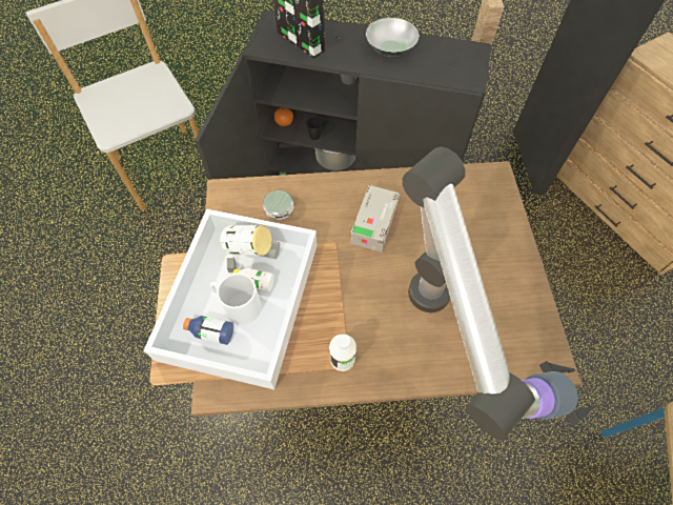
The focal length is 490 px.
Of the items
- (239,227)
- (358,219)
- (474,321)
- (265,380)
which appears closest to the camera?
(474,321)

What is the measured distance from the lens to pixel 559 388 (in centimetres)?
89.9

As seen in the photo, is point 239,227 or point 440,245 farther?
point 239,227

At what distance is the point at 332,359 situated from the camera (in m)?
1.110

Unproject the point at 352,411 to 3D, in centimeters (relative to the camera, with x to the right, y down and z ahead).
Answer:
(6.6, 64.2, 195.8)

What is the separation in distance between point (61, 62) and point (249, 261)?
146.9cm

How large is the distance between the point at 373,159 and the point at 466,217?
0.767 meters

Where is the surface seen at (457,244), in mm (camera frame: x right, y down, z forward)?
(219, -14, 875)

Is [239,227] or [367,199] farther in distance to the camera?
[367,199]

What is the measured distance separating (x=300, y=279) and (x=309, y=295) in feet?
0.256

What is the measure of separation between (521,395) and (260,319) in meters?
0.641

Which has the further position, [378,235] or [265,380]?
[378,235]

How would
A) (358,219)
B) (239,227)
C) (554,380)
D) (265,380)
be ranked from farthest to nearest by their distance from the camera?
(358,219)
(239,227)
(265,380)
(554,380)

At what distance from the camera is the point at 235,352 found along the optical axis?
1175 millimetres

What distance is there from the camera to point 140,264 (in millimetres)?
2295

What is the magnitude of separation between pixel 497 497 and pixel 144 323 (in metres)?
1.602

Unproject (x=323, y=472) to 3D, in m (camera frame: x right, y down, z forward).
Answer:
(-0.050, 0.837, 1.847)

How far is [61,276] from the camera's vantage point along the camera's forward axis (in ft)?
7.435

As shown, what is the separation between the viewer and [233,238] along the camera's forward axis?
119.1 centimetres

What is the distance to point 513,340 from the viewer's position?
1.194m

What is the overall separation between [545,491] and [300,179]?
4.814 ft

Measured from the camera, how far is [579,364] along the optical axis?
2.052 metres

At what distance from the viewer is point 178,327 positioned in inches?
47.52
